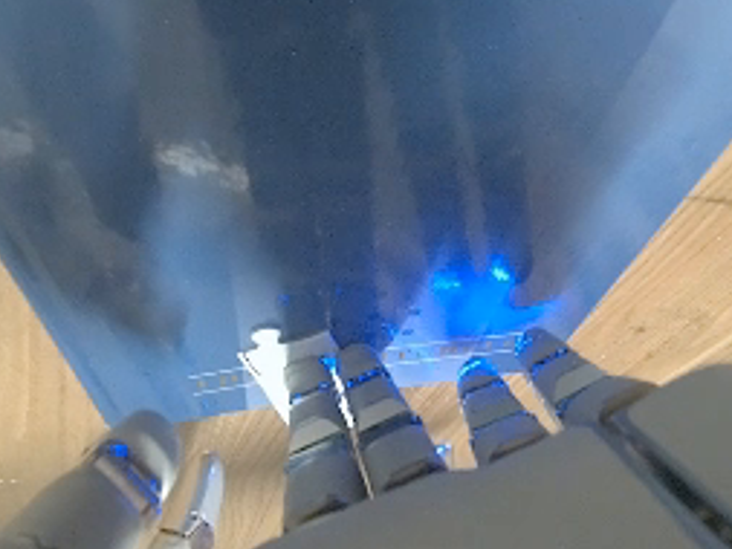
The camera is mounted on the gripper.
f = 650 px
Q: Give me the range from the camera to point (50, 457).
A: About 43.5 centimeters
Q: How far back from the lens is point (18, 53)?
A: About 11.1 centimeters
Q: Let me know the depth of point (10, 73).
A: About 11.4 centimeters
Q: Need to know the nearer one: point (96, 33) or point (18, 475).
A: Point (96, 33)
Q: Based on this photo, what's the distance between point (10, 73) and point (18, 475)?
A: About 41.6 centimeters
